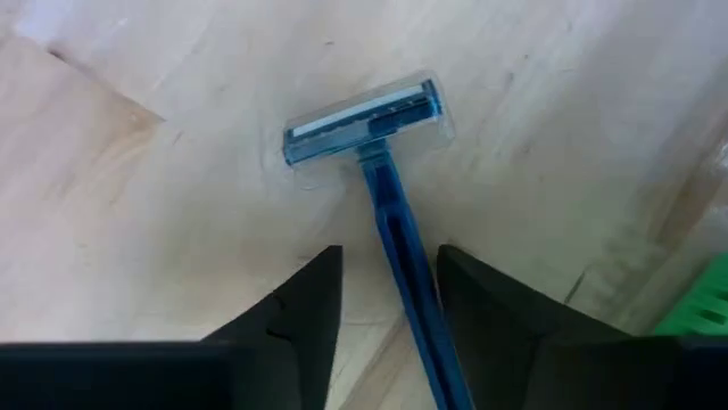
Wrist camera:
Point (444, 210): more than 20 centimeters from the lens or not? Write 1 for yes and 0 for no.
0
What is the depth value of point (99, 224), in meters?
Roughly 0.101 meters.
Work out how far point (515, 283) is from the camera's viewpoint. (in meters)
Roughly 0.079 meters.
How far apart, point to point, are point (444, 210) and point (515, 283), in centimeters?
Roughly 3.4 centimeters.
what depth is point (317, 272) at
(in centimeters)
Roughly 8.5 centimeters.
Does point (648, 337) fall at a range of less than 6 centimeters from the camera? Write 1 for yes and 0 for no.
1
